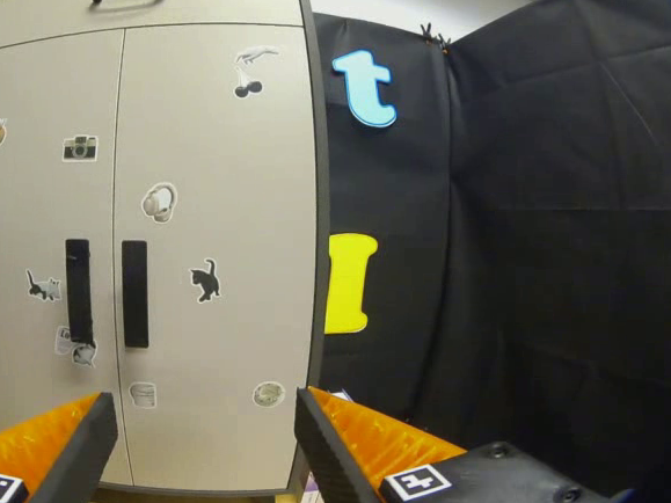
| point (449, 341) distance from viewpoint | 39.6 in |
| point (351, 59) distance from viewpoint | 38.5 in |
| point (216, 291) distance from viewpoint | 17.4 in |
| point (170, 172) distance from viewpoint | 16.1 in |
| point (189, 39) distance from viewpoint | 16.0 in |
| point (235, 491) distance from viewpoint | 20.4 in |
